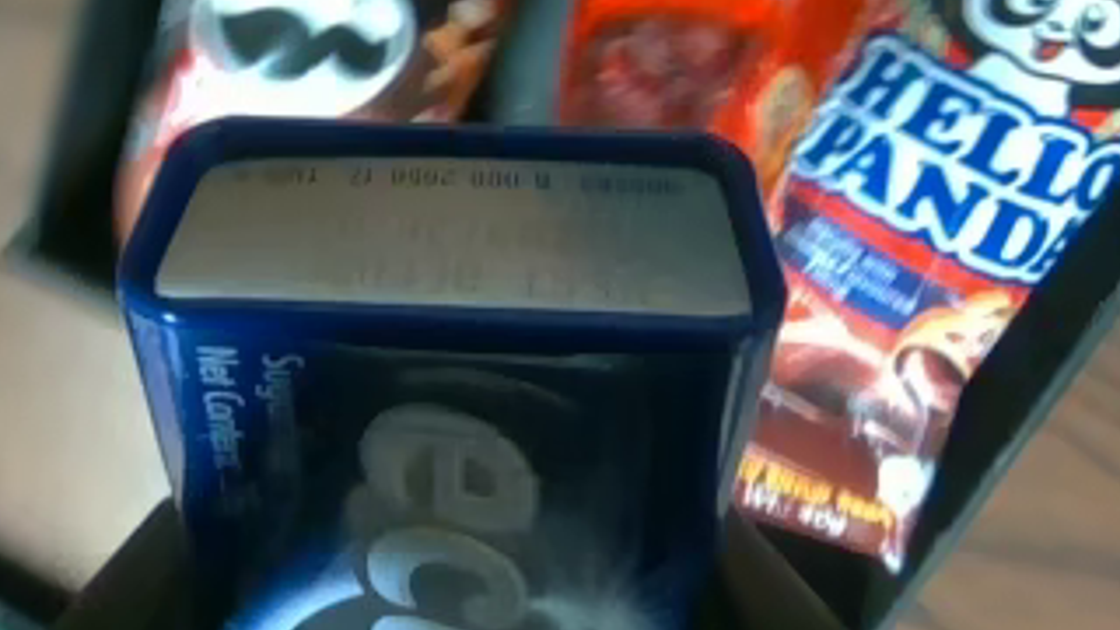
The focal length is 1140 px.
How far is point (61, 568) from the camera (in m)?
0.386
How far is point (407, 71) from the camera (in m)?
0.229
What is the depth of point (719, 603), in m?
0.076
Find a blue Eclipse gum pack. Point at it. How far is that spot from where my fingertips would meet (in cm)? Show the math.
Where the fingertips would meet: at (435, 586), depth ≈ 9.5 cm
Blue Eclipse gum pack: at (453, 309), depth ≈ 6.5 cm
Forward = object depth - fingertip depth = 6.5 - 9.5 = -3.0 cm
Right of the fingertips ≈ 0.1 cm
Down from the fingertips ≈ -2.7 cm
Distance = √(forward² + right² + down²) = √((-3.0)² + 0.1² + (-2.7)²) = 4.0 cm
